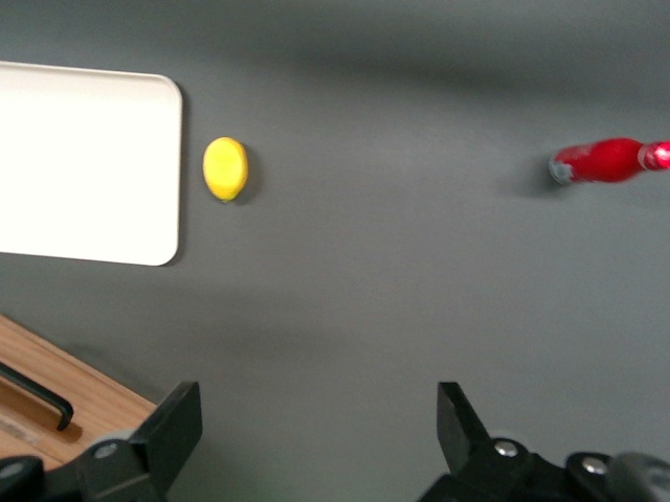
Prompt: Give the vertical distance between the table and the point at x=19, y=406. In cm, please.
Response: 13.4

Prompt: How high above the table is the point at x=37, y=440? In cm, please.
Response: 16.0

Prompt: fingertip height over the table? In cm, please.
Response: 44.4

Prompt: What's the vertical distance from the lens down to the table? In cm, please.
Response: 59.0

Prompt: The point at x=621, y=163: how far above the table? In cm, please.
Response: 13.5

